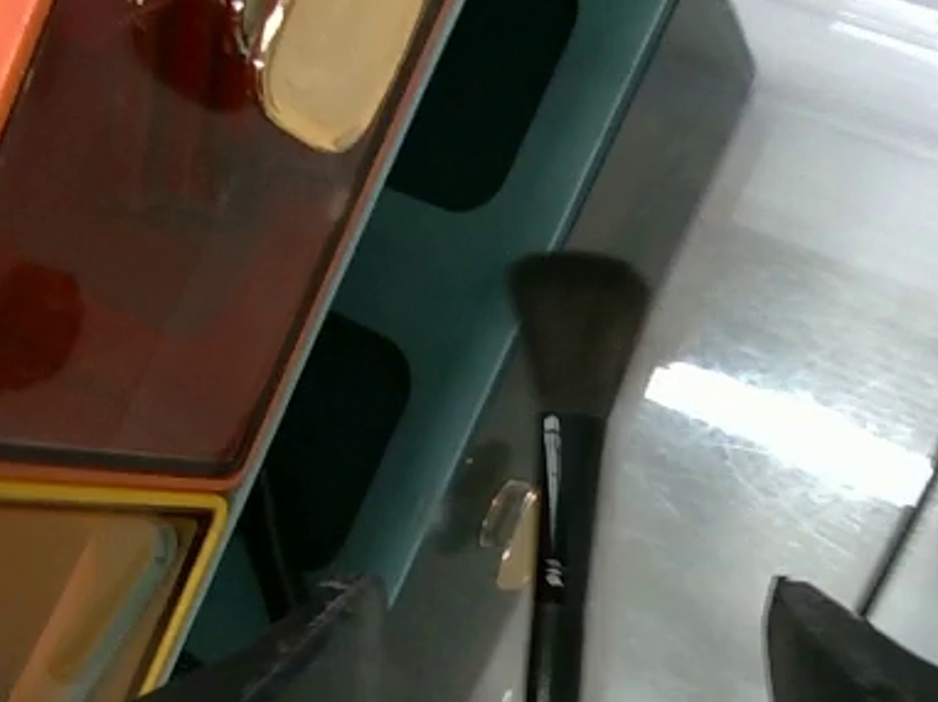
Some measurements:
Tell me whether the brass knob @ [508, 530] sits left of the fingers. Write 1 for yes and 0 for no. 1
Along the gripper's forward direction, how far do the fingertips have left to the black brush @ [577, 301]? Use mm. Still 101 mm.
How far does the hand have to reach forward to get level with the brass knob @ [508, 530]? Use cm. It's 9 cm.
